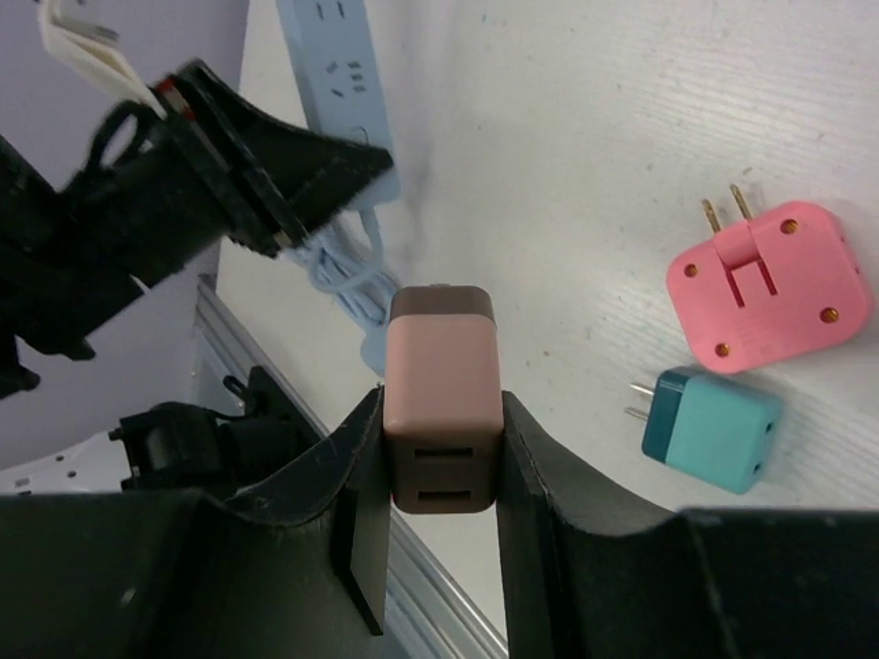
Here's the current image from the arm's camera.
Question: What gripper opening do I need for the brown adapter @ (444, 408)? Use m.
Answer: Probably around 0.025 metres.

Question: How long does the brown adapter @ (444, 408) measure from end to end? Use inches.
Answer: Probably 2.2 inches.

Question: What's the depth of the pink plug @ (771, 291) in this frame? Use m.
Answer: Roughly 0.206 metres.

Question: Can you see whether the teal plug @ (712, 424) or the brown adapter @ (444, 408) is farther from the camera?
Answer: The teal plug is the farther one.

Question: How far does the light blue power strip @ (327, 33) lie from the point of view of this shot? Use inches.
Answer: Close to 11.6 inches.

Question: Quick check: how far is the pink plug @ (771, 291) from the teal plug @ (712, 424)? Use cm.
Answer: Estimated: 5.6 centimetres.

